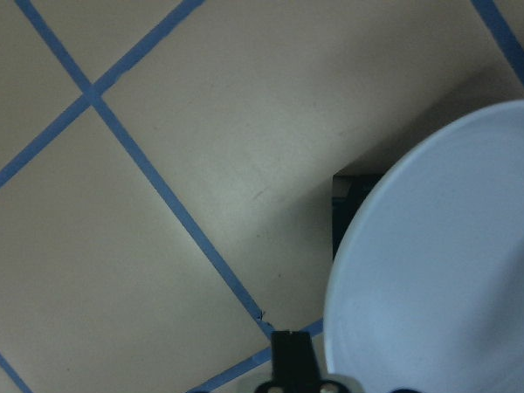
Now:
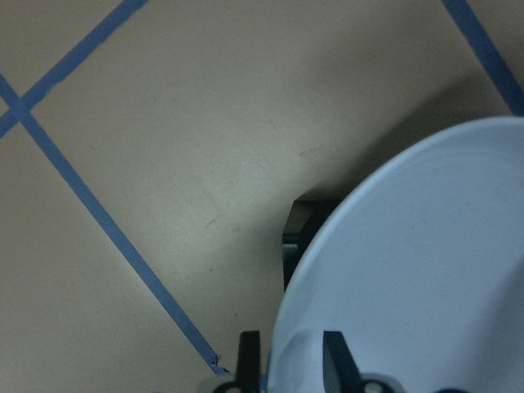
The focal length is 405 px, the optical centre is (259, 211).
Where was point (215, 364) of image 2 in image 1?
[260, 318]
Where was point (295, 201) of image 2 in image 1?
[335, 175]
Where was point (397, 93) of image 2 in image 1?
[428, 80]
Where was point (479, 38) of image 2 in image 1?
[501, 31]
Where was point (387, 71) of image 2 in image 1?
[419, 59]
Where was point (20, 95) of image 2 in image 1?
[92, 82]
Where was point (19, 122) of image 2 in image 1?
[91, 106]
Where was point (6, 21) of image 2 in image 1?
[81, 16]
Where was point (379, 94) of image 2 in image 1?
[411, 80]
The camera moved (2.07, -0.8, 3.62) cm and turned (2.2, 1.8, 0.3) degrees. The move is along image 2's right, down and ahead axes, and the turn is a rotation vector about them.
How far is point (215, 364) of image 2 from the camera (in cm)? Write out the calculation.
Match in image 1: (260, 318)
Lens distortion: small
Without the rotation = (260, 318) rotated by (-2.2, -1.8, -0.3) degrees = (248, 335)
Parallax in x = 248 - 215 = 33 px
Pixels from centre = 248 - 259 = -11 px
Depth = (focal length * move right - pixels from centre * move ahead) / parallax = (405 * 2.07 - (-11) * 3.62) / 33 = (838.35 - (-39.82)) / 33 = 878.17 / 33 = 26.6 cm
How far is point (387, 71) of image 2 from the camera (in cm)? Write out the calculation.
Match in image 1: (419, 59)
Lens distortion: small
Without the rotation = (419, 59) rotated by (-2.2, -1.8, -0.3) degrees = (402, 77)
Parallax in x = 402 - 387 = 15 px
Pixels from centre = 402 - 259 = 143 px
Depth = (focal length * move right - pixels from centre * move ahead) / parallax = (405 * 2.07 - 143 * 3.62) / 15 = (838.35 - 517.66) / 15 = 320.69 / 15 = 21.4 cm
